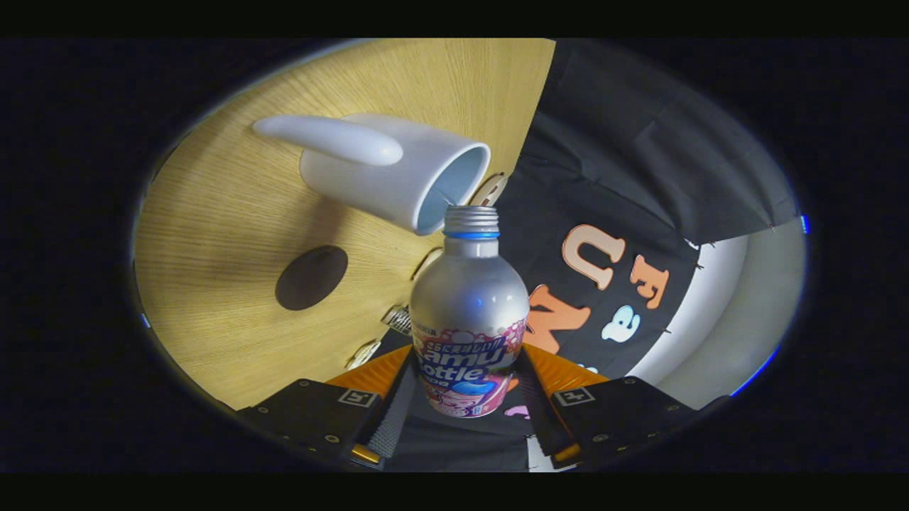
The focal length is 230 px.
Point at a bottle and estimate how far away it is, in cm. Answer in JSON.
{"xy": [469, 295], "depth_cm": 10.1}
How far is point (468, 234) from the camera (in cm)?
10.7
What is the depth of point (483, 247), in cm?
11.0
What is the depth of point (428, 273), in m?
0.114
